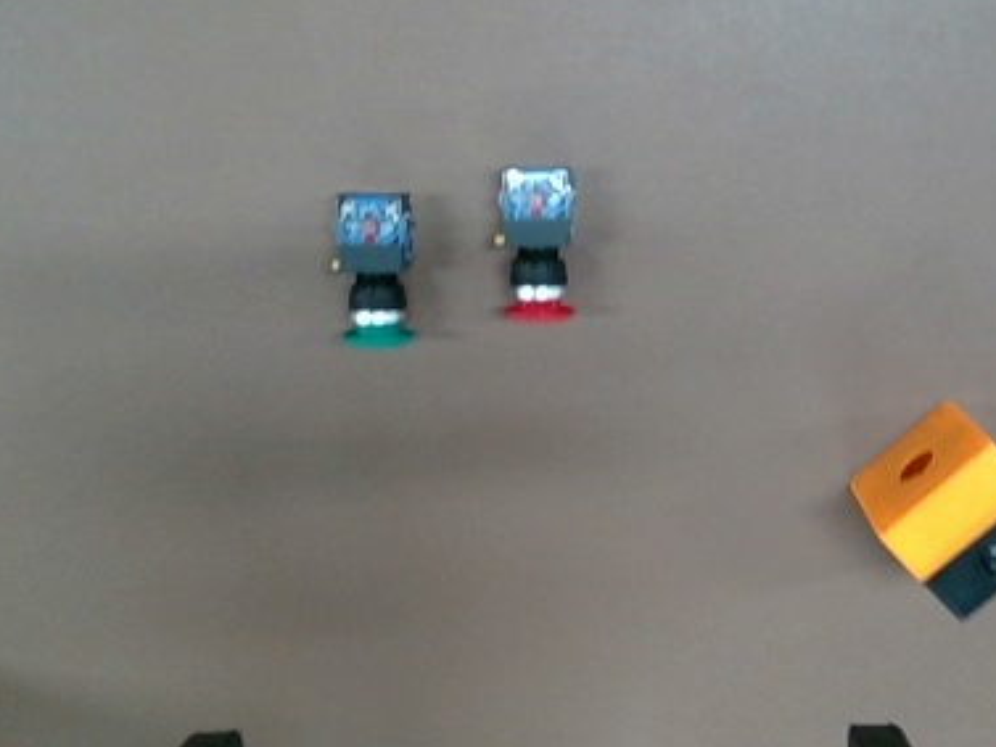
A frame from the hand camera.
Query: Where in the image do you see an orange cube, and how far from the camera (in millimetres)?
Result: (955, 508), 491mm
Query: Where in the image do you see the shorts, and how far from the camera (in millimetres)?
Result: Not in view
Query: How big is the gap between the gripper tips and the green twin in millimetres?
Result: Approximately 384mm
